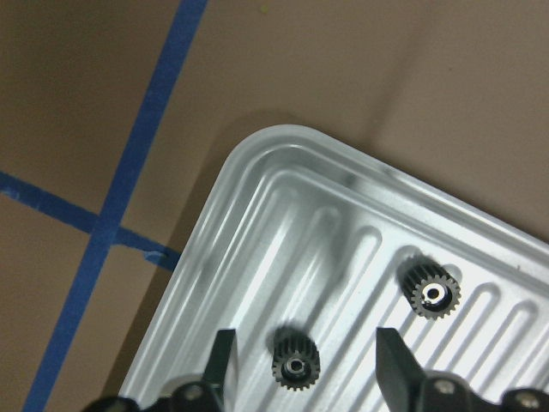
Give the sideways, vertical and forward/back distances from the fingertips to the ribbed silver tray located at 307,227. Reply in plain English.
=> Approximately 0.2 cm to the right, 4.6 cm up and 2.0 cm forward.
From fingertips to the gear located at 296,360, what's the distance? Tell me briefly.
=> Looks like 2.5 cm.
